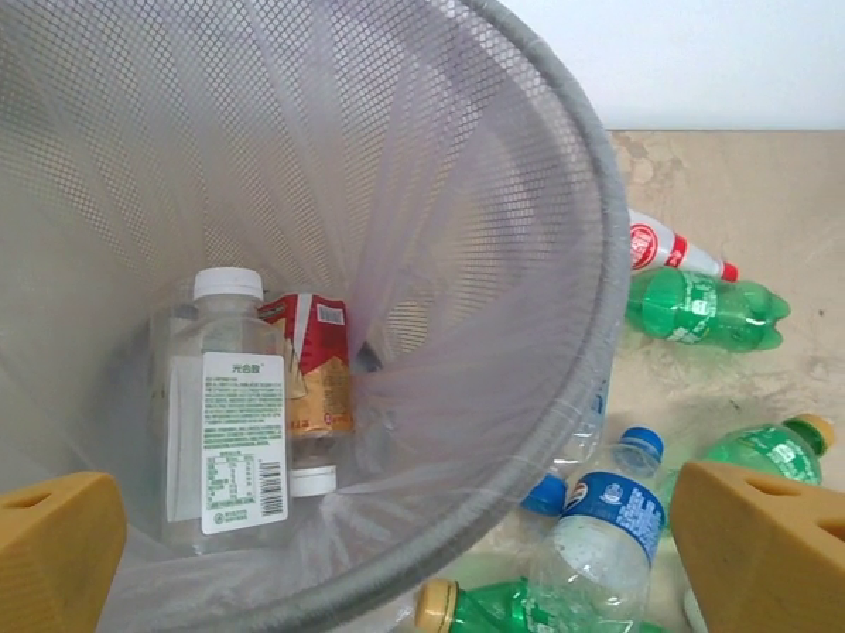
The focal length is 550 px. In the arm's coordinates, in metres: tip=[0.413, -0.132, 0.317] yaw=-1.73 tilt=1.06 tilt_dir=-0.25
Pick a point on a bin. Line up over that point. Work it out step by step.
Bin: pixel (563, 236)
Where the gripper would land: (372, 519)
Error right in the picture ≈ 0.065 m
Error up in the picture ≈ 0.095 m
Picture right, in the arm's axes = (cos(yaw), sin(yaw)) = (cos(-1.73), sin(-1.73)) = (-0.159, -0.987)
Picture up, in the arm's axes = (-sin(yaw), cos(yaw)) = (0.987, -0.159)
Move = error right × picture right + error up × picture up = 0.065 × (-0.159, -0.987) + 0.095 × (0.987, -0.159) = (0.083, -0.079) m
Goal = tip + move = (0.413, -0.132) + (0.083, -0.079) = (0.496, -0.211) m
Length of the move = √(0.083² + (-0.079)²) = 0.115 m
Already lined up (within 0.02 m)? 0.115 ≥ 0.02, so no
